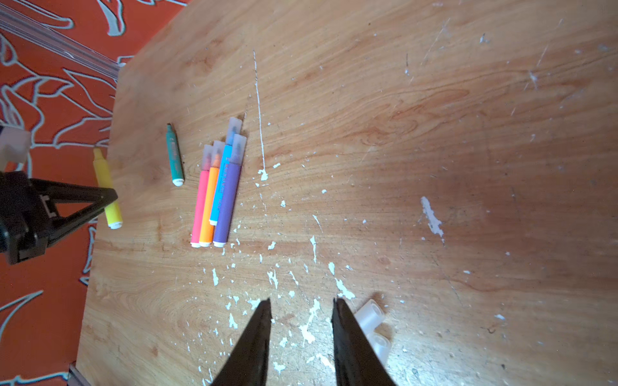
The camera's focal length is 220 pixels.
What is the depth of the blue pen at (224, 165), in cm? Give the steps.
Actual size ≈ 13.2 cm
Opposite edges: (210, 223), (236, 118)
Size in the image = √((236 - 210)² + (223 - 118)²) = 108 px
Depth = focal length × actual size / size in the image = 220 × 13.2 / 108 = 26.9 cm
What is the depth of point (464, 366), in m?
0.14
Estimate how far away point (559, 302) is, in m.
0.12
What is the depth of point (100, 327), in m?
0.45
